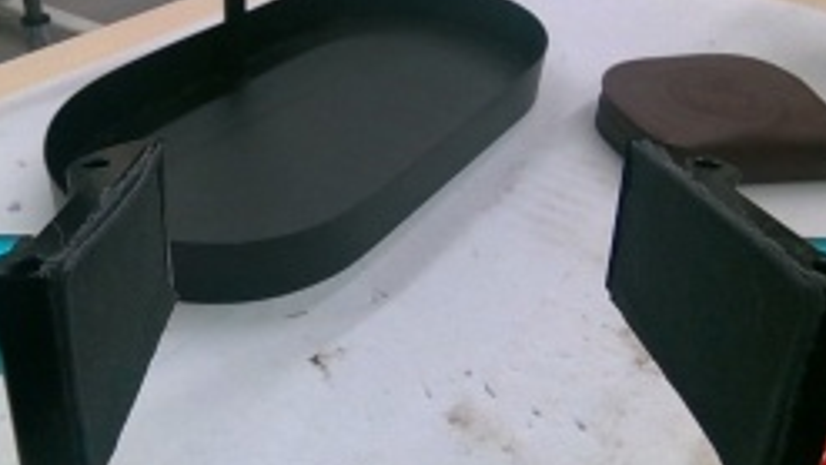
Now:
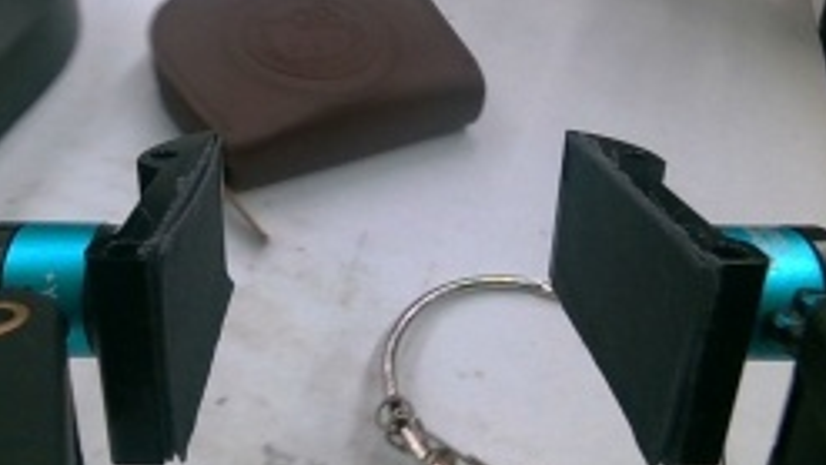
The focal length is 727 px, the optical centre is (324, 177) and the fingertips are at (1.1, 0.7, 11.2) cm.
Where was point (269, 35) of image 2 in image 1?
[688, 91]
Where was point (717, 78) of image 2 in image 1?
out of view
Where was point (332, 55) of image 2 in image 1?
[735, 107]
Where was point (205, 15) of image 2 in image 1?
[641, 76]
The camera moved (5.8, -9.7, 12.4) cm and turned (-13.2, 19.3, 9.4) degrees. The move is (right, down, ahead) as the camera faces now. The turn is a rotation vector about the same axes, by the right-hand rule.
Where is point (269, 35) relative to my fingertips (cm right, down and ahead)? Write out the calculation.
Match in image 1: (688, 91)
Lens distortion: small
With the camera's turn undone = (688, 91) rotated by (13.2, -19.3, -9.4) degrees = (399, -108)
Shift in y = -108 - 35 = -143 px
Pixels from centre = -108 - 177 = -285 px
Depth = (focal length * move down - pixels from centre * move ahead) / shift = (727 * (-9.7) - (-285) * 12.4) / (-143) = (-7051.9 - (-3534)) / (-143) = -3517.9 / (-143) = 24.6 cm
Right of the camera = (x - centre x) * depth / focal length = (269 - 324) * 24.6 / 727 = -1.9 cm
Down from the camera = (y - centre y) * depth / focal length = (35 - 177) * 24.6 / 727 = -4.8 cm
Offset = (right, down, depth) - fingertips = (-1.9, -4.8, 24.6) - (1.1, 0.7, 11.2) = (-3.0, -5.5, 13.4) cm
If I closed now, would that point be between the fingertips? no
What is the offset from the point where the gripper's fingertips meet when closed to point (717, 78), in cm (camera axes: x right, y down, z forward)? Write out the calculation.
Match in image 1: out of view, so can't triangulate
Depth by eye: about 31.5 cm
Right of the camera: about 17.2 cm
Down from the camera: about -4.3 cm
Offset = (right, down, depth) - fingertips = (17.2, -4.3, 31.5) - (1.1, 0.7, 11.2) = (16.1, -5.0, 20.3) cm
If I closed now, would that point be between the fingertips? no
